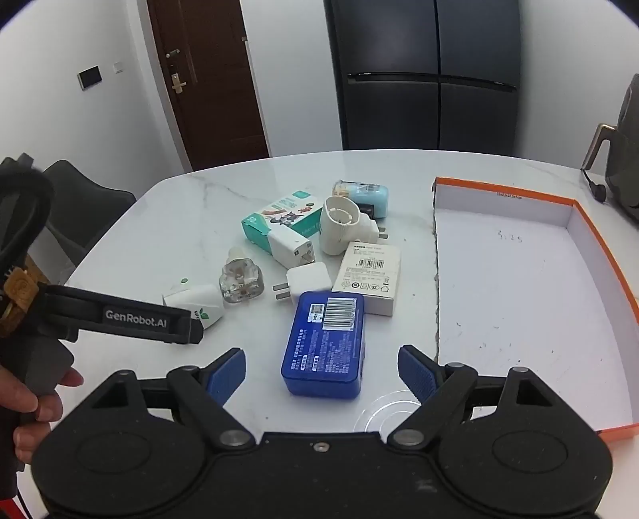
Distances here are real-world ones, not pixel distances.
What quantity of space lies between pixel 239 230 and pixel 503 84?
4.486 ft

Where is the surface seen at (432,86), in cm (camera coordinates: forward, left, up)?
(103.2, -48.0, 83.8)

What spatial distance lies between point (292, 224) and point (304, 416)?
0.221m

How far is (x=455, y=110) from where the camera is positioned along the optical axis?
3.568 feet

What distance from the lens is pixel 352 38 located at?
36.89 inches

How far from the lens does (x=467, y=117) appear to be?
3.605ft

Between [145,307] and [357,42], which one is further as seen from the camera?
[357,42]

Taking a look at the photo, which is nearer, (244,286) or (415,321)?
(415,321)

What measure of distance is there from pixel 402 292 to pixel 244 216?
0.905 feet

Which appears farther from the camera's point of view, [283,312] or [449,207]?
[449,207]

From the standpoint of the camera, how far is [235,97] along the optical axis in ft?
6.204

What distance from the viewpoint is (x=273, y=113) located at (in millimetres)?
1183

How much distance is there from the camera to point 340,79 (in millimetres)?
1081

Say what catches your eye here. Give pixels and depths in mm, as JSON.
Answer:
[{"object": "orange-rimmed white tray", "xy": [503, 196], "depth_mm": 347}, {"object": "blue box", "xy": [326, 343], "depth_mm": 226}, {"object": "white barcode box", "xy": [372, 276], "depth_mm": 282}]

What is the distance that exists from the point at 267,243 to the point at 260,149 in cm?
213.9

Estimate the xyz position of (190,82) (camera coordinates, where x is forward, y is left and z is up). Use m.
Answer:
(1.796, 1.033, 1.554)

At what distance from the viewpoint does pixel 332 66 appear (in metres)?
1.011

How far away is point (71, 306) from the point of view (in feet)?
0.349
